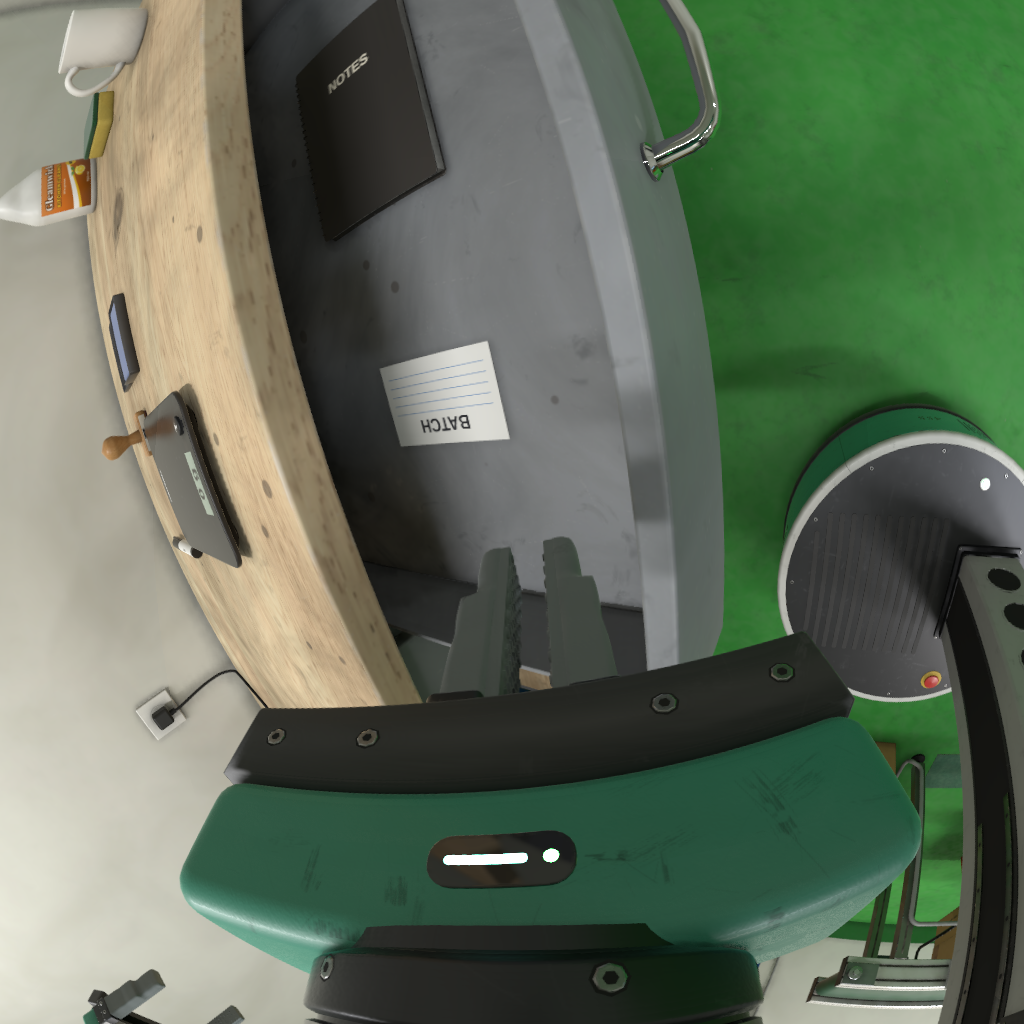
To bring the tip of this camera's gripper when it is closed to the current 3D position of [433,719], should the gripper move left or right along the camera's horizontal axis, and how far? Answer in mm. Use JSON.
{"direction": "left", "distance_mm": 21}

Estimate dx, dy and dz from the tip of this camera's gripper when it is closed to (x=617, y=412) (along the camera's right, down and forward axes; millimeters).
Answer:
(62, -85, 124)

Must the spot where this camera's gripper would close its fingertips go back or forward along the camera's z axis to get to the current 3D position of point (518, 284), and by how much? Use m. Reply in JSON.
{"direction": "forward", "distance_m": 0.121}

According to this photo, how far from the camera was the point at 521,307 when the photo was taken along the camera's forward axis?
29.1 cm

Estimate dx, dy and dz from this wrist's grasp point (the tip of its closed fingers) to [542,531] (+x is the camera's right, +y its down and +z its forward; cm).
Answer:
(1.7, -0.4, 20.5)

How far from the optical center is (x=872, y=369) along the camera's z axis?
0.69 m

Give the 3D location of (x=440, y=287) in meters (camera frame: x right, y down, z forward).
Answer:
(-0.055, -0.173, 0.319)

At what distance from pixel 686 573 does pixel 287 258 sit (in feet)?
1.61

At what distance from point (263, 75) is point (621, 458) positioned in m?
0.60

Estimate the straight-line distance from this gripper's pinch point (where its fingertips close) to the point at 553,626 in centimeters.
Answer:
5.2

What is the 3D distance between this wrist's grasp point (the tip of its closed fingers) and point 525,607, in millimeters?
236

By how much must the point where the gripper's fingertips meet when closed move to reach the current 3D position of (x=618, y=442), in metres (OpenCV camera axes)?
(0.064, -0.066, 0.133)

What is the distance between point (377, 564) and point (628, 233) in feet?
1.58

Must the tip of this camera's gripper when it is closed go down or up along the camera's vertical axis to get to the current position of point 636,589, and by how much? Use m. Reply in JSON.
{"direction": "down", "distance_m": 0.040}

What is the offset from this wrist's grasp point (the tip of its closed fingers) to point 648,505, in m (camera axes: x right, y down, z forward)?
(0.048, -0.022, 0.017)

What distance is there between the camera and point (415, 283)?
33.0 centimetres

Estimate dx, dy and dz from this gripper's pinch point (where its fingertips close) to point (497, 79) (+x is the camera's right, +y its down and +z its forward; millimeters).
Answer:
(-17, -316, 50)

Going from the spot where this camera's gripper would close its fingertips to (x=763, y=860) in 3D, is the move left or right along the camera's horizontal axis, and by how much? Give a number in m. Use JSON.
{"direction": "right", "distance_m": 0.022}

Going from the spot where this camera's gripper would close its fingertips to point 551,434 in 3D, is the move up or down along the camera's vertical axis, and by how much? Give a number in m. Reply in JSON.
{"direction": "up", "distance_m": 0.075}

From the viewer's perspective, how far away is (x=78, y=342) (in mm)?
515
